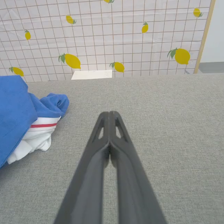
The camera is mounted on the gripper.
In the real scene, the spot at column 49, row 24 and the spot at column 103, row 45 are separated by 28.1 cm, point to point.
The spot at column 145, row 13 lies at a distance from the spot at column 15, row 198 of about 83.5 cm.
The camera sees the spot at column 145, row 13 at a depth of 76.0 cm.
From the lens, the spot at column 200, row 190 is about 20.9 cm away.
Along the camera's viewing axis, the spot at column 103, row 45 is 85.2 cm out.
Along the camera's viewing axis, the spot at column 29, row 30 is 80.2 cm out.
